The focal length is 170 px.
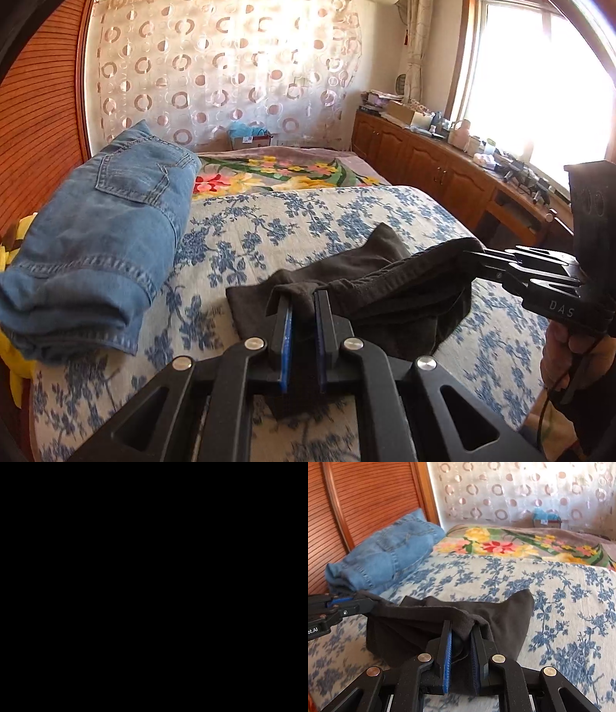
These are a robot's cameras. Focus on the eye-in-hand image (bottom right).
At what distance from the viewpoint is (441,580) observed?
0.36 meters

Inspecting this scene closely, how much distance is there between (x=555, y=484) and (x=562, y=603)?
1.84 m

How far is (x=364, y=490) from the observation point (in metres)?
0.74

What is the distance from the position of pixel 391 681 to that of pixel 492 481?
2.10m

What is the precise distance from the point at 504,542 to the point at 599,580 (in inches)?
35.94

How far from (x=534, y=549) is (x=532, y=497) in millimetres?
1067

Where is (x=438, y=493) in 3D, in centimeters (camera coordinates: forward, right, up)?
(204.5, -31.5, 128.4)

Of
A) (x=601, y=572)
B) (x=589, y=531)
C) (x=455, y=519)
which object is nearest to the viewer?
(x=601, y=572)

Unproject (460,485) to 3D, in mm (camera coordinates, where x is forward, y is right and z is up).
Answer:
(1860, -13, 1295)

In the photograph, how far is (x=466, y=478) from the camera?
5.800 ft

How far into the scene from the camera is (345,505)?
67.0 cm

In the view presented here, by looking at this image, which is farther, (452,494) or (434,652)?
(452,494)

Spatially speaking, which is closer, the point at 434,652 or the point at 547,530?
the point at 434,652

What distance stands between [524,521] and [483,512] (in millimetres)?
530

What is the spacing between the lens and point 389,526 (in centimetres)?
40.8

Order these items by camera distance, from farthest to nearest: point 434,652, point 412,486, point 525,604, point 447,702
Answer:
point 412,486 > point 525,604 > point 447,702 > point 434,652

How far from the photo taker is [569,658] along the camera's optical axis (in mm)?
170

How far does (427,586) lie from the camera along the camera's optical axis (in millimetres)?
354

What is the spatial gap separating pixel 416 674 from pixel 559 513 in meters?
2.07

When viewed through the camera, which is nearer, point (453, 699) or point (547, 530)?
point (453, 699)

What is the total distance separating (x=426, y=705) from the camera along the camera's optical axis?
159 millimetres

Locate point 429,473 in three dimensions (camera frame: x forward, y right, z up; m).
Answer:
(1.892, -0.447, 1.544)

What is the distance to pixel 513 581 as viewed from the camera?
31.6 centimetres
